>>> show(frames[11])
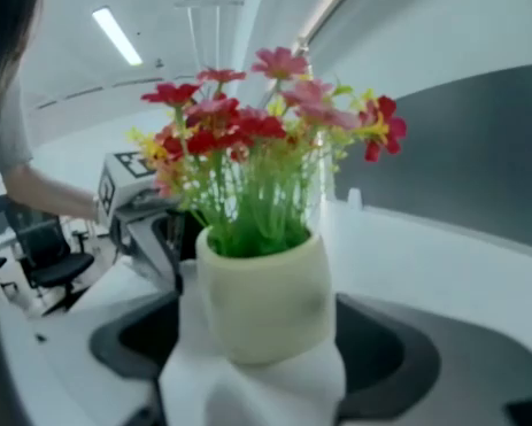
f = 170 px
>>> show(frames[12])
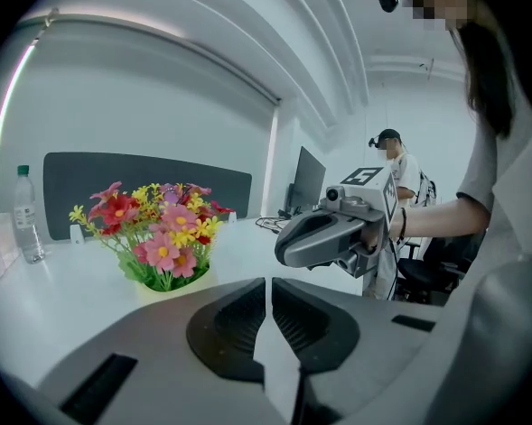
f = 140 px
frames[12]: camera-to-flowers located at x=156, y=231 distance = 87mm
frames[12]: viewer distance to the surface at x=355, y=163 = 1365mm
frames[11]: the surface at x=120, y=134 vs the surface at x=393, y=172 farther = the surface at x=120, y=134
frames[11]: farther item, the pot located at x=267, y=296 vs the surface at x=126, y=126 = the surface at x=126, y=126
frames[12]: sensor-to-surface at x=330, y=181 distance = 1559mm
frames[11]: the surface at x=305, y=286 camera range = 91mm
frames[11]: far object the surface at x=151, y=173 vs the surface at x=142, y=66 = the surface at x=142, y=66
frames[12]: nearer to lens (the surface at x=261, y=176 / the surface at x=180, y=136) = the surface at x=180, y=136
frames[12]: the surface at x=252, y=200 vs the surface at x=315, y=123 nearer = the surface at x=252, y=200
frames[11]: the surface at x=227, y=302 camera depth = 89mm
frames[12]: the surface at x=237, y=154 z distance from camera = 848mm
